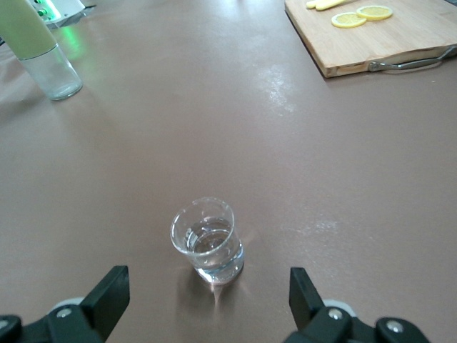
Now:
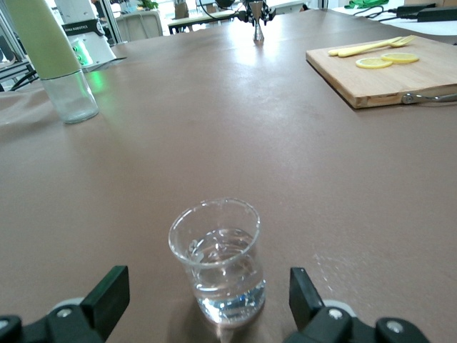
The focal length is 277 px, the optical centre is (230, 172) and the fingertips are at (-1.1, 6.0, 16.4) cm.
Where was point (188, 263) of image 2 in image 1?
[187, 254]
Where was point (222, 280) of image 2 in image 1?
[212, 255]
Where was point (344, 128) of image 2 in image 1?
[314, 101]
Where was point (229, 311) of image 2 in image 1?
[219, 275]
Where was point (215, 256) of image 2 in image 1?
[205, 236]
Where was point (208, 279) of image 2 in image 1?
[202, 259]
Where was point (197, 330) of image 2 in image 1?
[197, 288]
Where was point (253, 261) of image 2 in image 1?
[234, 239]
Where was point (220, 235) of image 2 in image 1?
[207, 222]
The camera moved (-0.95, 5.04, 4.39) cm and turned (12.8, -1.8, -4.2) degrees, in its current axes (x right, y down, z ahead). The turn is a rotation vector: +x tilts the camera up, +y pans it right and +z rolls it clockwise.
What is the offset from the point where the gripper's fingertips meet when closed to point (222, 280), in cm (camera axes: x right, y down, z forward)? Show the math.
Same point in image 1: (212, 255)
Lens distortion: small
Without the rotation = (212, 255) rotated by (-12.8, 1.8, 4.2) degrees = (210, 327)
Disparity in y = 327 − 280 = 47 px
Pixels from centre = 327 − 172 = 155 px
Depth = (focal length × move down − pixels from centre × move ahead) / disparity = (277 × 5.04 − 155 × 4.39) / 47 = (1396.08 − 680.45) / 47 = 715.63 / 47 = 15.2 cm
Right of the camera = (x − centre x) × depth / focal length = (222 − 230) × 15.2 / 277 = -0.4 cm
Down from the camera = (y − centre y) × depth / focal length = (280 − 172) × 15.2 / 277 = 5.9 cm
From the fingertips = (right, down, depth) − fingertips = (-0.4, 5.9, 15.2) − (-1.1, 6.0, 16.4) = (0.7, -0.1, -1.2) cm
Would closing now pinch that exact spot? yes
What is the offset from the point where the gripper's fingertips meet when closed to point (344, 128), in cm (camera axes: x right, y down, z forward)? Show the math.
Same point in image 1: (314, 101)
Lens distortion: small
Without the rotation = (314, 101) rotated by (-12.8, 1.8, 4.2) degrees = (324, 170)
Disparity in y = 170 − 128 = 42 px
Pixels from centre = 170 − 172 = -2 px
Depth = (focal length × move down − pixels from centre × move ahead) / disparity = (277 × 5.04 − (-2) × 4.39) / 42 = (1396.08 − (-8.78)) / 42 = 1404.86 / 42 = 33.4 cm
Right of the camera ≈ 13.9 cm
Down from the camera ≈ -5.4 cm
From the fingertips = (right, down, depth) − fingertips = (13.9, -5.4, 33.4) − (-1.1, 6.0, 16.4) = (15.0, -11.4, 17.0) cm
Would closing now pinch that exact spot? no
